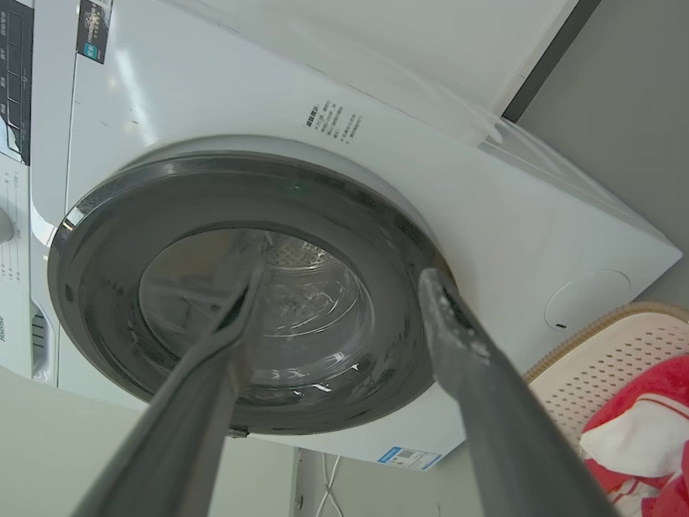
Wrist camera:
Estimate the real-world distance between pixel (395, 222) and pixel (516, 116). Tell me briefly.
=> It's about 32.5 inches.
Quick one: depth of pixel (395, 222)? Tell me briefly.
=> I'd say 14.3 inches.
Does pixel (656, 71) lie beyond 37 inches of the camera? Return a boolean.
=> False
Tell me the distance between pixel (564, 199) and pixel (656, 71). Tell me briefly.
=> It comes to 17.6 inches.
